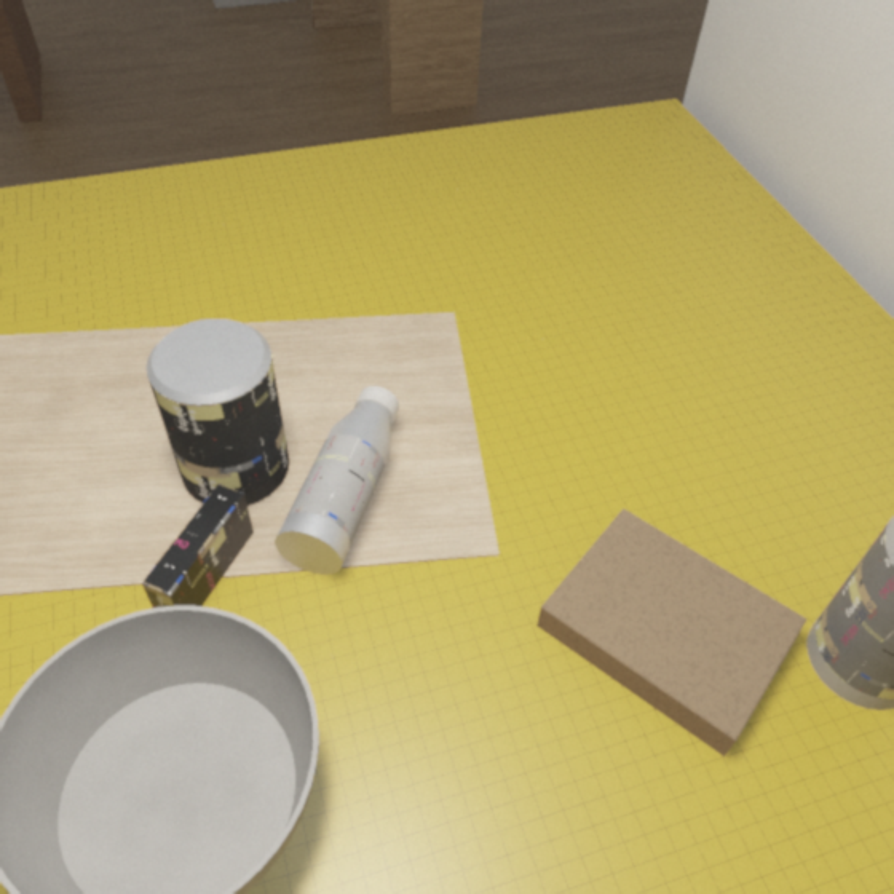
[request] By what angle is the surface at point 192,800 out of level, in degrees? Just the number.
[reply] 0
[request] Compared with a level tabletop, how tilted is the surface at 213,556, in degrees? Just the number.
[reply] 90
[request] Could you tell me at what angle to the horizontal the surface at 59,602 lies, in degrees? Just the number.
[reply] 0
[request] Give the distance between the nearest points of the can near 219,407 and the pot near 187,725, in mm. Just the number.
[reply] 106
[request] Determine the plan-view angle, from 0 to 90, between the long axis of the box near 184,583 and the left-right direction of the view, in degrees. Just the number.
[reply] 67
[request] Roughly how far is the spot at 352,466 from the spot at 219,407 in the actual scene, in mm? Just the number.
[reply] 94
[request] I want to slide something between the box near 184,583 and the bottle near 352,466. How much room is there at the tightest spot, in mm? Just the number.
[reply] 25
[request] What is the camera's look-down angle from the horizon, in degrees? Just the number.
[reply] 49
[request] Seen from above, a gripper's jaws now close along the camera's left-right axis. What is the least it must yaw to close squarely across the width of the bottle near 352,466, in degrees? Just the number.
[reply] 14
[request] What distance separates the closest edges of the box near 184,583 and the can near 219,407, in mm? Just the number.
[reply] 8
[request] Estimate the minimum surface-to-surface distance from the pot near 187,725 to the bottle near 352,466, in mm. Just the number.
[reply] 72
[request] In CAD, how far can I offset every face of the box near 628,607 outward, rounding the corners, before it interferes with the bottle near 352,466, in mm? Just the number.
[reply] 124
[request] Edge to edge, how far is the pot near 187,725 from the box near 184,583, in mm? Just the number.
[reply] 21
